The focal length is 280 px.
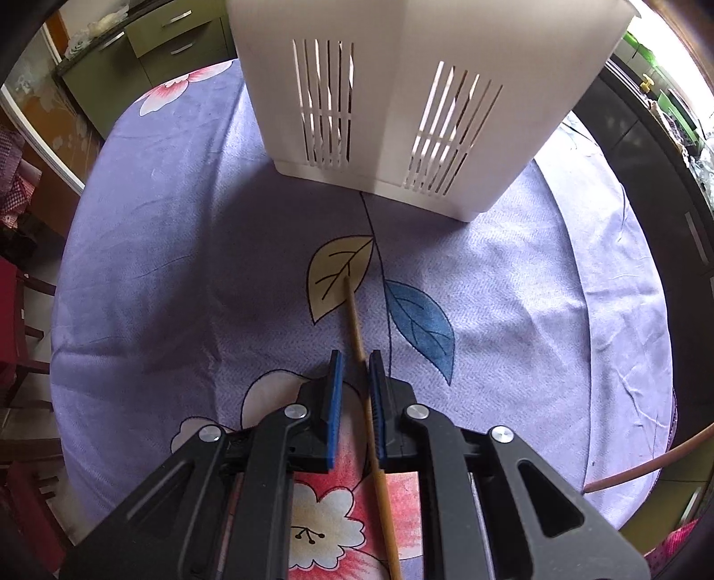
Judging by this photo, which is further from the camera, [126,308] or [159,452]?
[126,308]

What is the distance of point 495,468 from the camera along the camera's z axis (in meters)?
0.053

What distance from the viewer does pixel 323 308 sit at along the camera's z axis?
13.8 centimetres

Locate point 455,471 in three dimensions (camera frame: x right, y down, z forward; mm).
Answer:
(25, 44, 54)

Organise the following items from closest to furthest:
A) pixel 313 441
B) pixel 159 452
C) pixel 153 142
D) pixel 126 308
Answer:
pixel 313 441 → pixel 159 452 → pixel 126 308 → pixel 153 142

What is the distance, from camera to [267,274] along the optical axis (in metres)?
0.141

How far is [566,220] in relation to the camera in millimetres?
164

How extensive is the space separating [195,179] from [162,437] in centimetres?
16.9

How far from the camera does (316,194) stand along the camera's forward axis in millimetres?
156

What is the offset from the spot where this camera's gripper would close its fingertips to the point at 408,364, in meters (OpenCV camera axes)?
(0.027, 0.001, 0.001)

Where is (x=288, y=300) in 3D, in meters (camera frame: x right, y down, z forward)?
(-0.033, 0.004, 0.138)

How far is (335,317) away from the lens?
0.449 ft

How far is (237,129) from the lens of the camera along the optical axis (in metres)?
0.171

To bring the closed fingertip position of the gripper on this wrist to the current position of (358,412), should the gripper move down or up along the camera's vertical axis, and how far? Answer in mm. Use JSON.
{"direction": "down", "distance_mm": 23}

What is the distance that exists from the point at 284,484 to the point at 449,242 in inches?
5.65

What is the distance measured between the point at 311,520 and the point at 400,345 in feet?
0.352

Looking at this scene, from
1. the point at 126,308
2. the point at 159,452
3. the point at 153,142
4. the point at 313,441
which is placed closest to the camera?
the point at 313,441

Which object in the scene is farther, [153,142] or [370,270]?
[153,142]

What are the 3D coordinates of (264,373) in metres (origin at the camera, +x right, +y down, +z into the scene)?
(-0.045, 0.040, 0.127)

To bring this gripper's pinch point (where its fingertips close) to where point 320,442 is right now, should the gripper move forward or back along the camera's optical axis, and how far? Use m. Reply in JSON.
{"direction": "back", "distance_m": 0.058}

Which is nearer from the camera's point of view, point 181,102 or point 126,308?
point 126,308

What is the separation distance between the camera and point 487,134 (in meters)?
0.088

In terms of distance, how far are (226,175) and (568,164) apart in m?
0.301

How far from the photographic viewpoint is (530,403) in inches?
5.01

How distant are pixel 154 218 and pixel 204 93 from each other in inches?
6.15

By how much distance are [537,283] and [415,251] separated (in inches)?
3.35

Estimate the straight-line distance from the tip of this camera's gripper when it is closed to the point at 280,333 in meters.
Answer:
0.039
